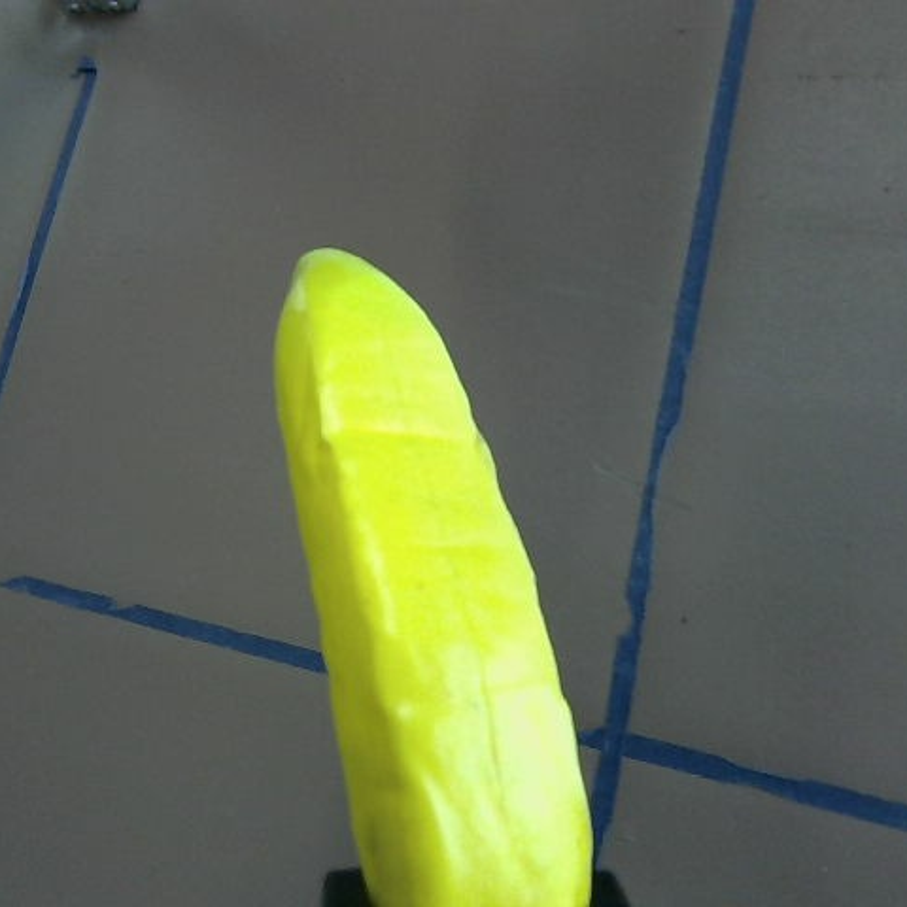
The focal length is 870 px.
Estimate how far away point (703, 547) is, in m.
0.39
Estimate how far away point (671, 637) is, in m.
0.38
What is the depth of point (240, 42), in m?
0.54
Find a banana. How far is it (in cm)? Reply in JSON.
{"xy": [454, 728], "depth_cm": 13.2}
